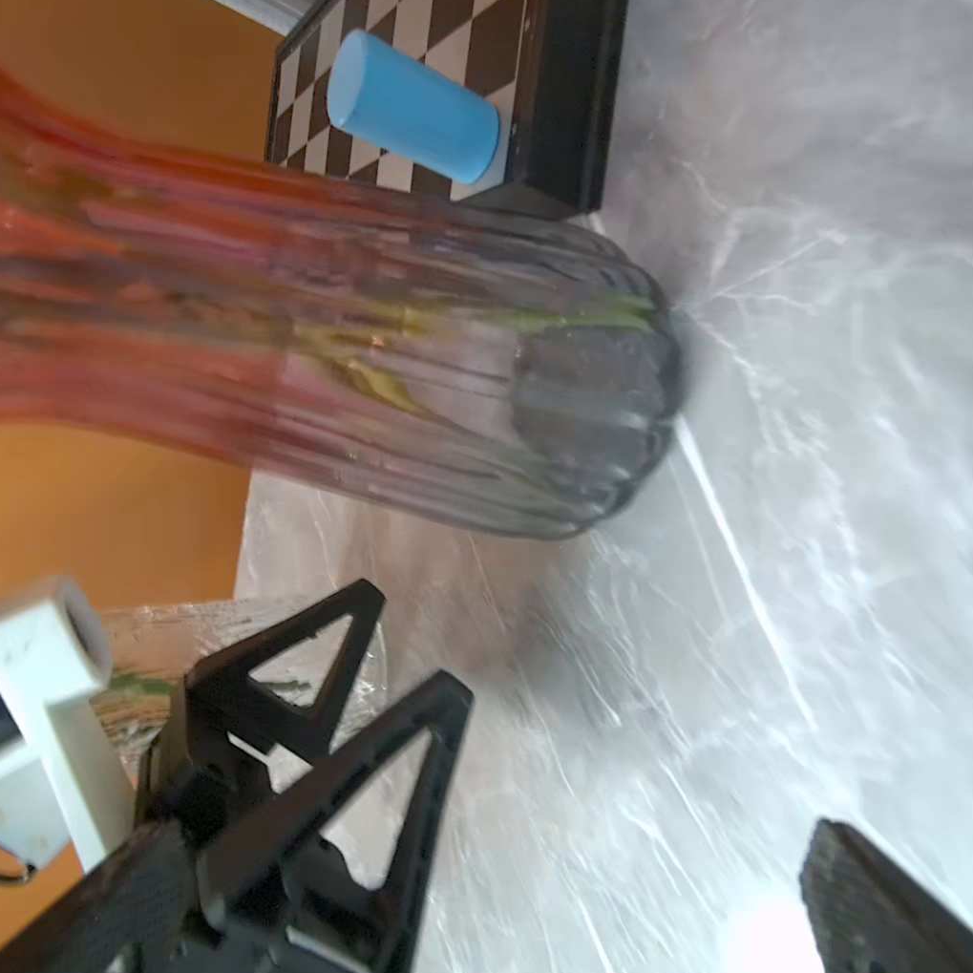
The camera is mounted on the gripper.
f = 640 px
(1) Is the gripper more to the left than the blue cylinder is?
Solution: No.
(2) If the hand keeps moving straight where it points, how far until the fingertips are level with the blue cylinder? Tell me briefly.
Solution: Still 7.5 inches.
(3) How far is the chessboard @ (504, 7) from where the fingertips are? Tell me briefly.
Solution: Approximately 10.6 inches.
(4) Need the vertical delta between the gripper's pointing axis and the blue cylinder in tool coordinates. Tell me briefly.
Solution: 3.9 inches up in the wrist view.
